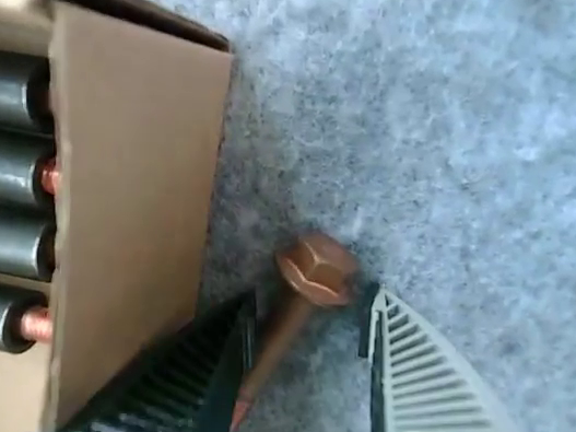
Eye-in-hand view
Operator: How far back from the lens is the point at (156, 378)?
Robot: Around 0.091 m.
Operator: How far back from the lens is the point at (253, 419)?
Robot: Around 0.129 m.
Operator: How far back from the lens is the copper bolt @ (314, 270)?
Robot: Around 0.103 m.
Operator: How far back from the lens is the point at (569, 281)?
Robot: Around 0.105 m.
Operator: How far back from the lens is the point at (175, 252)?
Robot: Around 0.105 m.
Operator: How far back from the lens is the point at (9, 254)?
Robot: Around 0.113 m.
